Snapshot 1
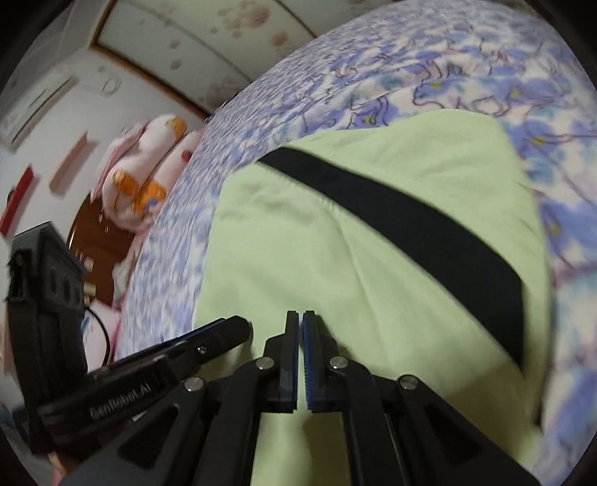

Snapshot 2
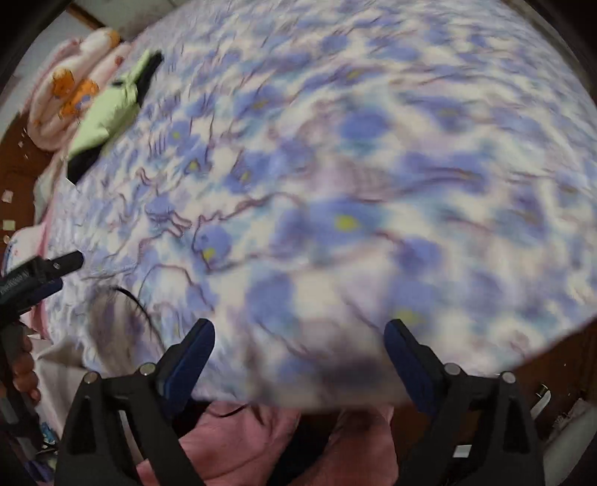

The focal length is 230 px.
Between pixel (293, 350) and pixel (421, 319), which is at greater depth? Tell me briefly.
Pixel (293, 350), it's more distant.
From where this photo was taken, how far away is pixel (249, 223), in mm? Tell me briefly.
175 mm.
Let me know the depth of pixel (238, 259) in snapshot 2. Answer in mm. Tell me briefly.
Maybe 173 mm.
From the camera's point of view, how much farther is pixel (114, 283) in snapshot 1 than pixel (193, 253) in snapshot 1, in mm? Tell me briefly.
532 mm more distance.
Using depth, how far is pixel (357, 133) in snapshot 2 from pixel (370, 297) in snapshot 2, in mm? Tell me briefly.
124 mm or so.
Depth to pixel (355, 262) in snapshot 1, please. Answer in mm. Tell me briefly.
Depth: 124 mm.
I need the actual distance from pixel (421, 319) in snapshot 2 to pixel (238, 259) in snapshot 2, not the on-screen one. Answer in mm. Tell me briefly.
Approximately 139 mm.
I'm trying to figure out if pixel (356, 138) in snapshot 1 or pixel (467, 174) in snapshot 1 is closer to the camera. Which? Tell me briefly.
Pixel (467, 174) in snapshot 1 sits closer.
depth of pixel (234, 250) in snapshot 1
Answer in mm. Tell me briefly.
189 mm.
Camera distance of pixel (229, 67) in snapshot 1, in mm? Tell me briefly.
1414 mm or so.
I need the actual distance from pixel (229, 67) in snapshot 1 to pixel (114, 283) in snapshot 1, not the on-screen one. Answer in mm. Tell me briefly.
Just about 1890 mm.
